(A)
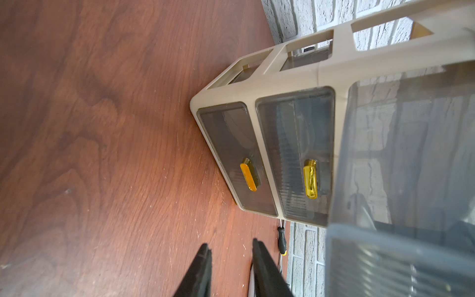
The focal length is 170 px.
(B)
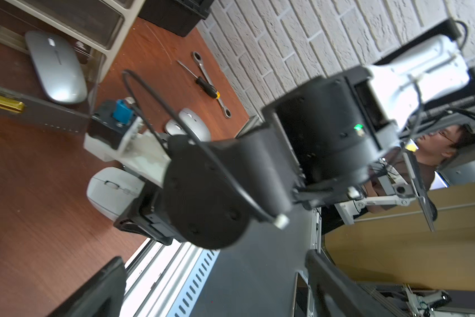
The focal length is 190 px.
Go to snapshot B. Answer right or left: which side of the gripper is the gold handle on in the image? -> Left
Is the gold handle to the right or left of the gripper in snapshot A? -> Right
